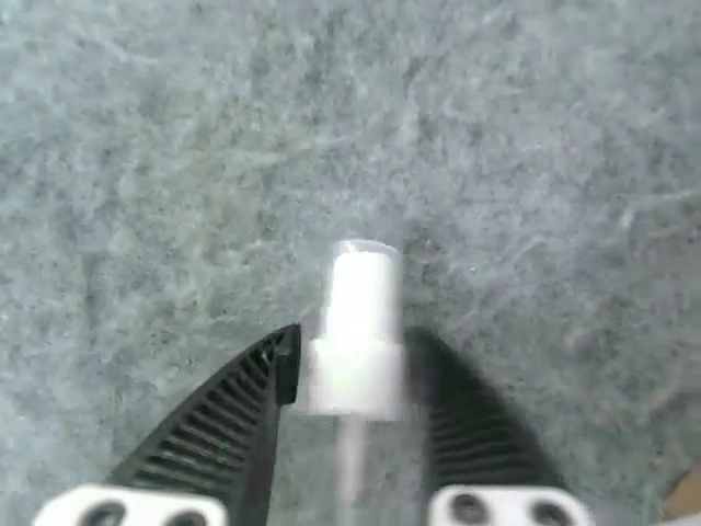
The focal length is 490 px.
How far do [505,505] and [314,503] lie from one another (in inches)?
3.76

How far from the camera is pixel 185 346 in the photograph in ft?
0.531

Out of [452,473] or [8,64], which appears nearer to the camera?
[452,473]

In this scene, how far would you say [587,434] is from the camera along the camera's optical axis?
0.479 ft

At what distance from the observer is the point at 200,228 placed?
16.7 centimetres

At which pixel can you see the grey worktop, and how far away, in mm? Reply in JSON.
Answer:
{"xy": [131, 132], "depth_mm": 176}

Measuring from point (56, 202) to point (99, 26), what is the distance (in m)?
0.067

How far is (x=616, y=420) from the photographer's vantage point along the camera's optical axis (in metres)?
0.145

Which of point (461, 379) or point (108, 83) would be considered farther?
point (108, 83)

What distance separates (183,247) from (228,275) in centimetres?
1.9

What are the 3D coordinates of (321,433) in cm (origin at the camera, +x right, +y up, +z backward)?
(-1.2, -5.4, -15.8)

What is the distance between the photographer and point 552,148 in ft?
0.546

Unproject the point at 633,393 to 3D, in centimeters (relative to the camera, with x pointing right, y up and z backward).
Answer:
(8.0, -3.8, -14.5)

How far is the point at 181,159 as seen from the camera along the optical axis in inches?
6.77

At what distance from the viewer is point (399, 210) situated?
166mm

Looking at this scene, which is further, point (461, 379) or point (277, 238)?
point (277, 238)

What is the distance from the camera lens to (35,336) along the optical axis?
171 millimetres

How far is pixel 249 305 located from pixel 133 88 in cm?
9.0
